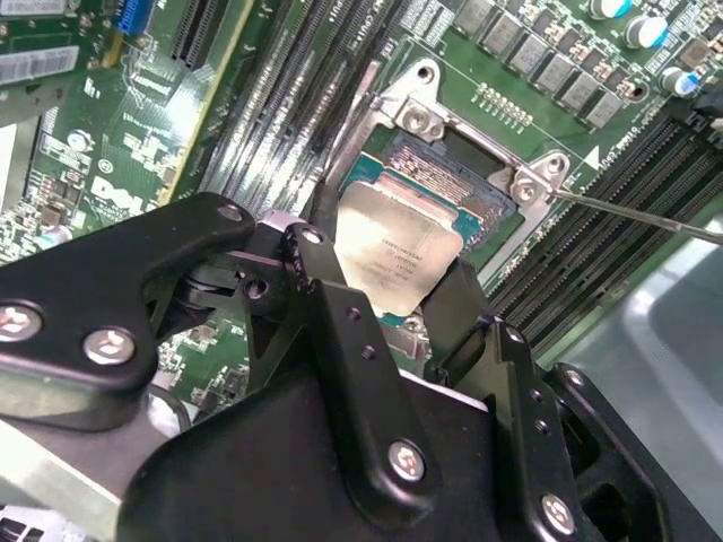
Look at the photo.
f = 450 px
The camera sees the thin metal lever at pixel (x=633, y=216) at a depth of 12 cm.
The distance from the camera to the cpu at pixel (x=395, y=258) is 15 cm.
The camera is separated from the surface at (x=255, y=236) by 11 cm.
